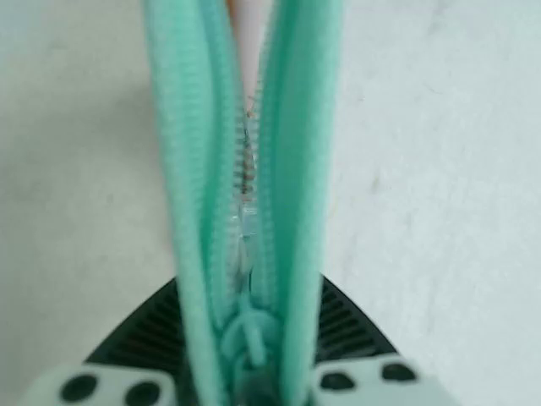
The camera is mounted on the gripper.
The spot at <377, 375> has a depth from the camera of seventy-six millimetres.
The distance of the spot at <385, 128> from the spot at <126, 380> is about one hundred ninety-five millimetres.
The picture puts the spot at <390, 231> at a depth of two hundred thirty-six millimetres.
